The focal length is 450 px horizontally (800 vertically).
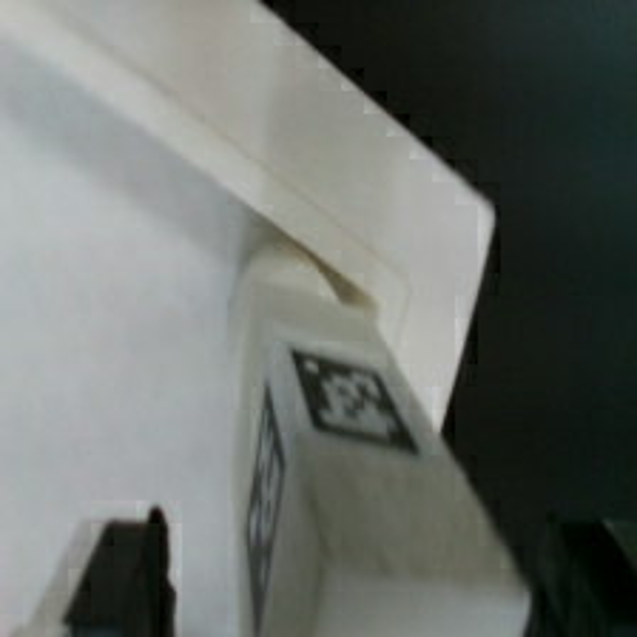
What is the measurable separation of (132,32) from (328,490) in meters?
0.08

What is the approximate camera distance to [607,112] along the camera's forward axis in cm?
16.5

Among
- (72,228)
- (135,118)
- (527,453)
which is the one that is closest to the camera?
(135,118)

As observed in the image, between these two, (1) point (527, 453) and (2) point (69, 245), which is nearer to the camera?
(2) point (69, 245)

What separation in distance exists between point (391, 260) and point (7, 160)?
106mm

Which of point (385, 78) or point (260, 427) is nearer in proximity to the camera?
point (260, 427)

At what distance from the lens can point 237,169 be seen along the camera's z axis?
11.2 centimetres

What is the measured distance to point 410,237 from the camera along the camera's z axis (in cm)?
12.6

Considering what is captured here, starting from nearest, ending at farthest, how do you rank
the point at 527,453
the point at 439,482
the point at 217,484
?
1. the point at 439,482
2. the point at 217,484
3. the point at 527,453

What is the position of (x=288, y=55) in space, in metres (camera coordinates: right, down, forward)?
(-0.009, -0.036, 0.111)

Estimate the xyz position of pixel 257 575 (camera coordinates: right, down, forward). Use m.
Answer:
(-0.011, 0.026, 0.078)

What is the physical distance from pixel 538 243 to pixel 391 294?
0.240ft

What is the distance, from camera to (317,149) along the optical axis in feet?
0.38

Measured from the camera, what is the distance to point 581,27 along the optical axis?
15.8 cm

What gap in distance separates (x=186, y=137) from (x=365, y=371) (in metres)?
0.05

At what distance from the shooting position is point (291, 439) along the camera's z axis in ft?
0.23

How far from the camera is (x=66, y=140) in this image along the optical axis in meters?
0.12

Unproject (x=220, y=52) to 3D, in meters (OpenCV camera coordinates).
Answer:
(-0.025, -0.035, 0.108)

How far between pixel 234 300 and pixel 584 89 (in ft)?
0.43

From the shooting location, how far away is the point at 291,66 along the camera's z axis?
0.11m

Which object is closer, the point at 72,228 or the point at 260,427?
the point at 260,427

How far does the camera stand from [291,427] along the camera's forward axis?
0.07 m

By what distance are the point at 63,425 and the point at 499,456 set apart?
0.498 ft
